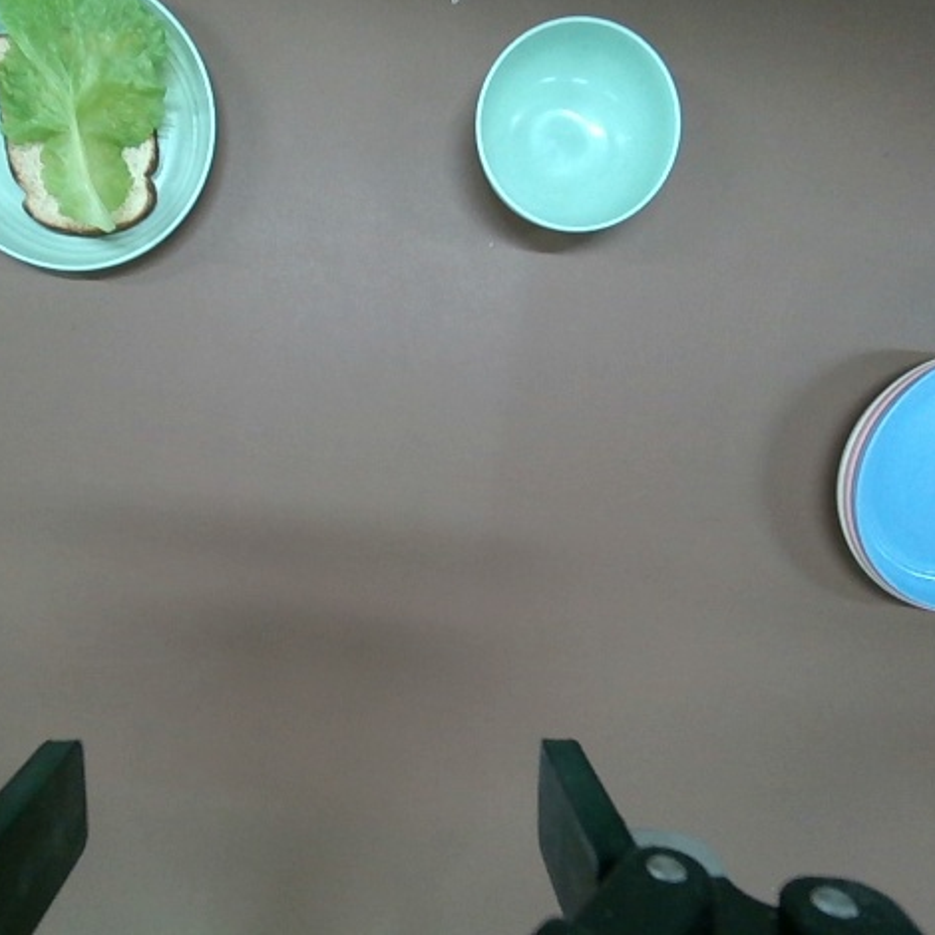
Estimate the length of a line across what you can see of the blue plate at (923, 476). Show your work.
Actual span: about 16.7 cm
Edge pixels: (923, 378), (923, 605)
Apparent span = 605 - 378 = 227 px
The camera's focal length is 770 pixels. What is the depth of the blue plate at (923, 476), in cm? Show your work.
Distance = focal length * actual span / apparent span = 770 * 16.7 / 227 = 56.6 cm
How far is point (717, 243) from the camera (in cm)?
55.7
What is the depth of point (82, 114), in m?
0.510
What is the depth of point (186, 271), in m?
0.555
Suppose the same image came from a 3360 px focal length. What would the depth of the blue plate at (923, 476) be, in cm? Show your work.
Distance = focal length * actual span / apparent span = 3360 * 16.7 / 227 = 247.2 cm
